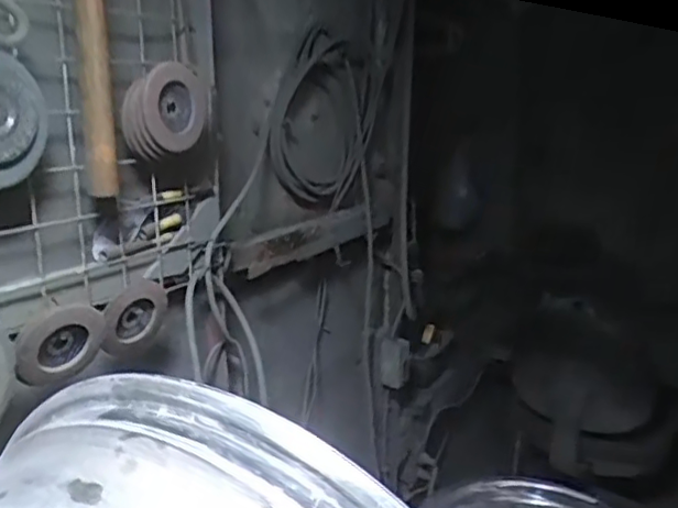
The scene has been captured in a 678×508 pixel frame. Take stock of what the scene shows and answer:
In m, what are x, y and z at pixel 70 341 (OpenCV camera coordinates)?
(-0.273, 0.089, 0.656)

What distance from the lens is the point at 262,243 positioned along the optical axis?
102.1cm

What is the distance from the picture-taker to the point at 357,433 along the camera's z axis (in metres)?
1.390

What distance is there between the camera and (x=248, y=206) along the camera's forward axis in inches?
41.04

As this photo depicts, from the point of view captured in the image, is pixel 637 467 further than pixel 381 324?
Yes

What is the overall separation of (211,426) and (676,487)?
1.832 meters

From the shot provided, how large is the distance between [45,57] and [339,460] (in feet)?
1.646

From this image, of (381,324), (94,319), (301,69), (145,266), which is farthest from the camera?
(381,324)

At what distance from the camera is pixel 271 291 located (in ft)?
3.703

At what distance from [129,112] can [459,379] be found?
1.263 metres

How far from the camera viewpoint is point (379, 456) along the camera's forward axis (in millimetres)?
1476

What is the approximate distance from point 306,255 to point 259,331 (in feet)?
0.565

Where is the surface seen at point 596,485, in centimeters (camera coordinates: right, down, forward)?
(68.1, 61.6, 179.3)

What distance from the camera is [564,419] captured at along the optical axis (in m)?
1.714

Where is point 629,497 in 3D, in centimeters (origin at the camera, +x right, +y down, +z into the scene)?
(78.2, 65.9, 182.9)

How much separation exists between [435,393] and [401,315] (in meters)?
0.403

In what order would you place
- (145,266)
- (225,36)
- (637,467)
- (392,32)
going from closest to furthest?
1. (145,266)
2. (225,36)
3. (392,32)
4. (637,467)

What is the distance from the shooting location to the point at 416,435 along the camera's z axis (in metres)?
1.549

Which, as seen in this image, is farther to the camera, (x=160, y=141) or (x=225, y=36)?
(x=225, y=36)

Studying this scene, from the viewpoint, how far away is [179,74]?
714mm

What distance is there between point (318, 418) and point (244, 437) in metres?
0.976

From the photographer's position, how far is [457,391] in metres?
1.732

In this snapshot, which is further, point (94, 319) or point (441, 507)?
point (441, 507)
